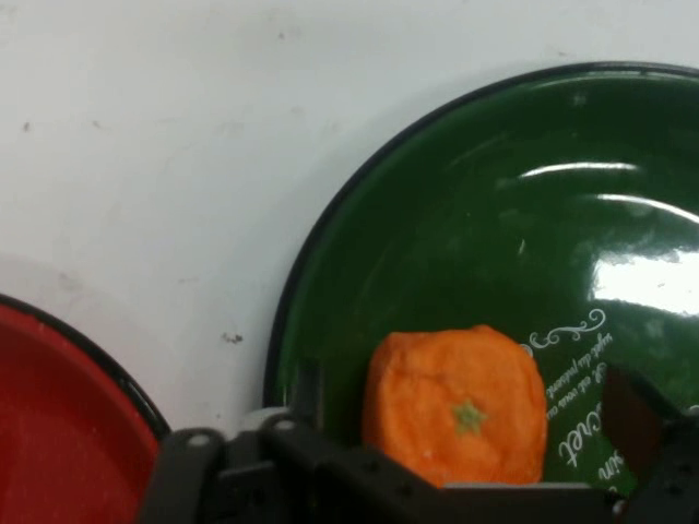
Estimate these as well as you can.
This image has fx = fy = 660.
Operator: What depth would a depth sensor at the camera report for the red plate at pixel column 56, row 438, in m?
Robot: Relative to the camera, the red plate at pixel column 56, row 438 sits at a depth of 0.235 m.
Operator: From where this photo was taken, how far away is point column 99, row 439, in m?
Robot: Along the camera's viewing axis, point column 99, row 439 is 0.229 m out.
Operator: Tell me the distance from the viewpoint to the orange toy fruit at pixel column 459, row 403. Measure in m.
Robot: The estimated depth of the orange toy fruit at pixel column 459, row 403 from the camera is 0.195 m.
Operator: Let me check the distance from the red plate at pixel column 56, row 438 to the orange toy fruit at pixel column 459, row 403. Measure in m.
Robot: The segment joining the red plate at pixel column 56, row 438 and the orange toy fruit at pixel column 459, row 403 has a length of 0.143 m.
